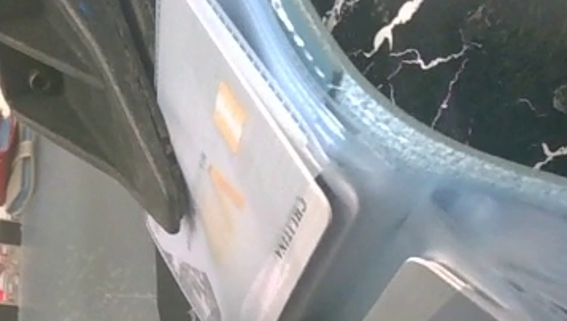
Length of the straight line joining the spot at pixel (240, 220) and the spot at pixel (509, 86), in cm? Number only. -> 14.9
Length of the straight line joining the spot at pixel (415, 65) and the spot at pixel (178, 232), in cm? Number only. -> 15.6
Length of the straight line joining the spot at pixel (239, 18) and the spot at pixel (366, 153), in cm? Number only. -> 3.2
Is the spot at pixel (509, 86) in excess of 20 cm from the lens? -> yes
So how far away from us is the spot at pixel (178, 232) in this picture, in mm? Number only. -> 164
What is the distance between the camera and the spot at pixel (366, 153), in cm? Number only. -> 10.0
